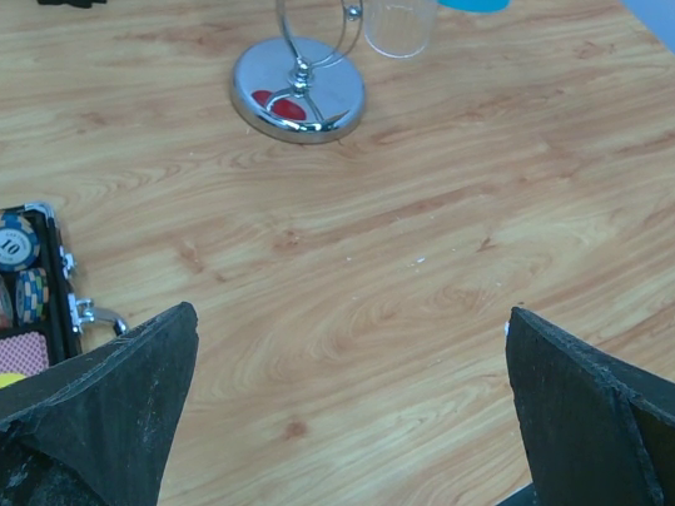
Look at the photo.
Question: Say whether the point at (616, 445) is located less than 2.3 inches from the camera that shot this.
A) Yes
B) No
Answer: B

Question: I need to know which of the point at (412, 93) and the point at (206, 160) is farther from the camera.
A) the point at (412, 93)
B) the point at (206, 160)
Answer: A

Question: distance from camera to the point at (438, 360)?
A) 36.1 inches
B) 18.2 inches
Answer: B

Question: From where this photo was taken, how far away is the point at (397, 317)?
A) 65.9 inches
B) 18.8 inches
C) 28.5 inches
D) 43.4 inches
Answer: B

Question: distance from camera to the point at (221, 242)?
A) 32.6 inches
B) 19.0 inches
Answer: B

